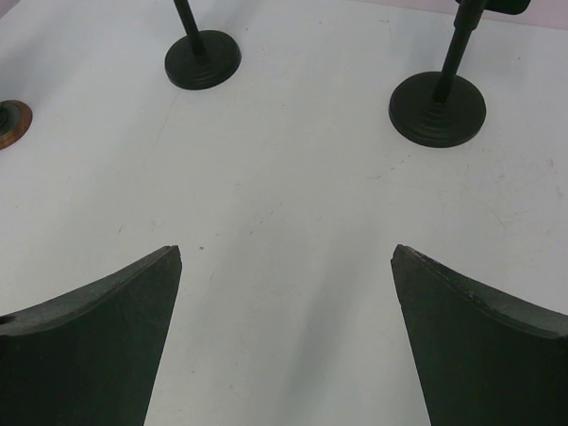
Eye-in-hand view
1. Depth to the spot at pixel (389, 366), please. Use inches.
Roughly 12.9 in.
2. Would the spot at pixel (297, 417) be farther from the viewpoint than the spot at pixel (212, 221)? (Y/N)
N.
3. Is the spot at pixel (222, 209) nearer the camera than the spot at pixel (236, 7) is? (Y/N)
Y.
